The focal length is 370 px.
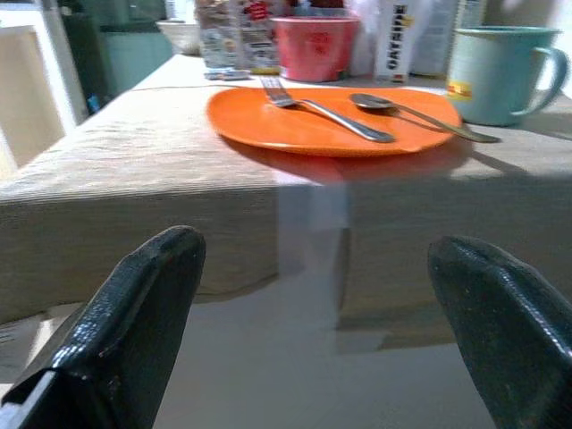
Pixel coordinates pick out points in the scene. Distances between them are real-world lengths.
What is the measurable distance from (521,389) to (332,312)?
0.857 ft

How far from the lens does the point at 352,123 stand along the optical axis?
0.316 metres

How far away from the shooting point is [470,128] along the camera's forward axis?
0.340 metres

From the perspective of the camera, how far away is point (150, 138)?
0.307 metres

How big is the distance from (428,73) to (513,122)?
0.249 m

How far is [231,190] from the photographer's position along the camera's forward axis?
0.755ft

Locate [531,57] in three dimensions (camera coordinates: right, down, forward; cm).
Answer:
(20.3, -13.3, 30.9)

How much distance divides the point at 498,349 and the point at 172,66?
0.704m

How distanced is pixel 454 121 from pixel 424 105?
6.2 cm

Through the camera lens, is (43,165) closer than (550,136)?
Yes

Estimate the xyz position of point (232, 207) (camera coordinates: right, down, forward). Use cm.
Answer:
(-3.7, -0.4, 23.4)

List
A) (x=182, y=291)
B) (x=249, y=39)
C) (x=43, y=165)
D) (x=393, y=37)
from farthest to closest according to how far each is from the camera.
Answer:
(x=249, y=39) > (x=393, y=37) > (x=43, y=165) > (x=182, y=291)

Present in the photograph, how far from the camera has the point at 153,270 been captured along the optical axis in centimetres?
7.3

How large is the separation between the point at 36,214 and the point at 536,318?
0.813 ft

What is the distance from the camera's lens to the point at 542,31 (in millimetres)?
302

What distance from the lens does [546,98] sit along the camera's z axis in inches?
11.93

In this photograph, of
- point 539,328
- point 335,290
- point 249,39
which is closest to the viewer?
point 539,328

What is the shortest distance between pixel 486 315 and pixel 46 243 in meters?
0.243

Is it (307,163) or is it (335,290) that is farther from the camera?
(335,290)

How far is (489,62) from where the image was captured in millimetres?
322

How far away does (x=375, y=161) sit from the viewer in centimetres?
26.3

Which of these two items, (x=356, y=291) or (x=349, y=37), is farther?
(x=349, y=37)

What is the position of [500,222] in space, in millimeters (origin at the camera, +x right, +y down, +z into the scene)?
(156, 6, 272)
